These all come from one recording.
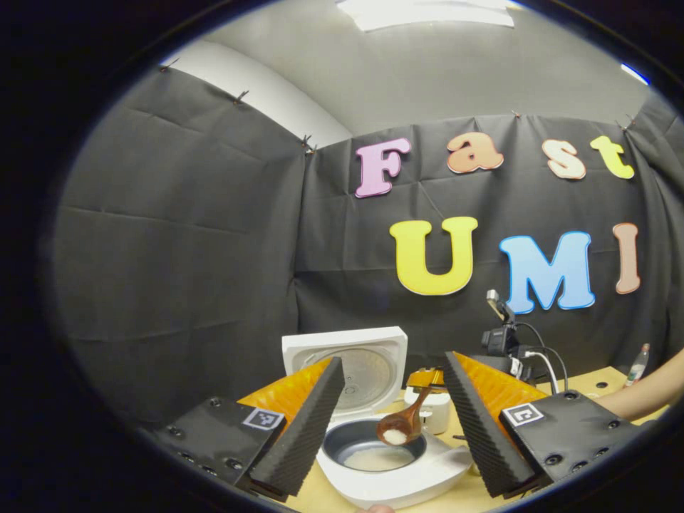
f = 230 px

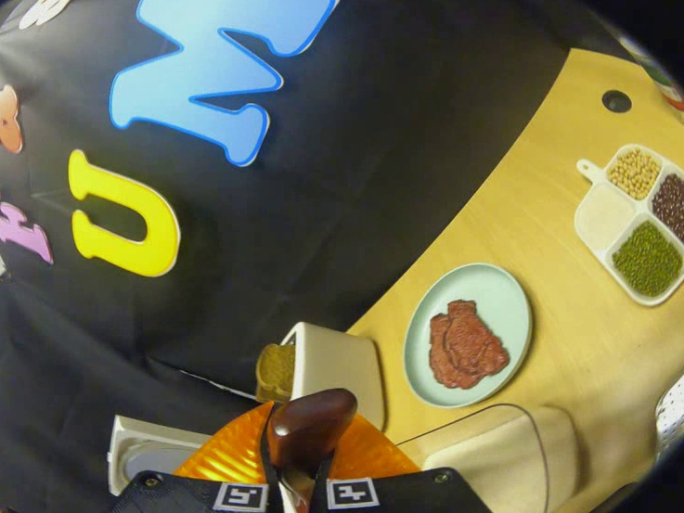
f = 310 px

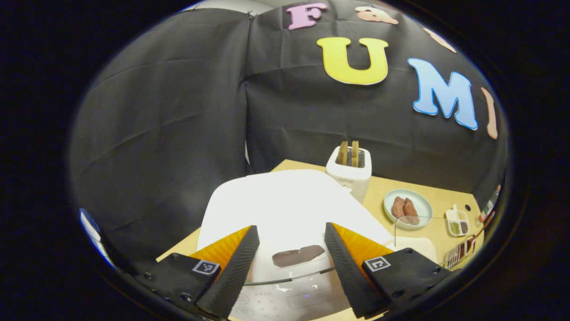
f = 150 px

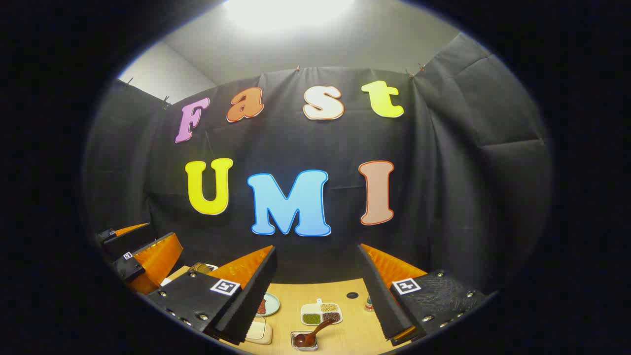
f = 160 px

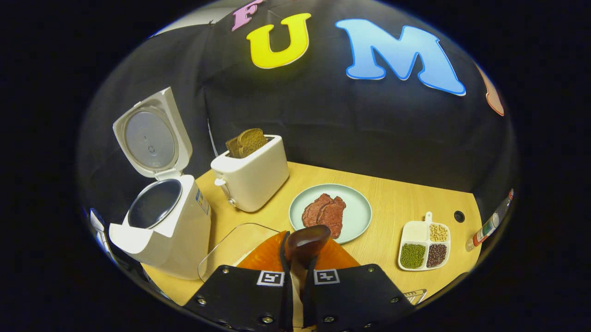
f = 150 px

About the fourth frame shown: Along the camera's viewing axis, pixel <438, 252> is 46.7 cm out.
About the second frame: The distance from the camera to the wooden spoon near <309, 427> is 7.8 cm.
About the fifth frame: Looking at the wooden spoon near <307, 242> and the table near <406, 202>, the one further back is the table.
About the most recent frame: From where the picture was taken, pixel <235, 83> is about 49.5 cm away.
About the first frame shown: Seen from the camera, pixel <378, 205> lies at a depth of 99.0 cm.
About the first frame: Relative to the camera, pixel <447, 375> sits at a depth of 12.0 cm.
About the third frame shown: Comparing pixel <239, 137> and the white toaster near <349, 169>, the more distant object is pixel <239, 137>.
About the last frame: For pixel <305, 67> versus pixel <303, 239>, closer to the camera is pixel <303, 239>.
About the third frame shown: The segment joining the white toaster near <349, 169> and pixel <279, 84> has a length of 61.4 cm.
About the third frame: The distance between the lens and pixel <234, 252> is 9.0 cm.
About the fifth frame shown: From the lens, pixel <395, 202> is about 32.9 cm away.
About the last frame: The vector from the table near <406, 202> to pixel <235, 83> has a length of 78.8 cm.
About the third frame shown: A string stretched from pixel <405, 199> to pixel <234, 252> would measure 62.0 cm.
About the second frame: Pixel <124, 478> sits 23.1 cm from the camera.
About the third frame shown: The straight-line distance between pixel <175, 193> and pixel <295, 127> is 78.6 cm.
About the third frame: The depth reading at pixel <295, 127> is 77.2 cm.
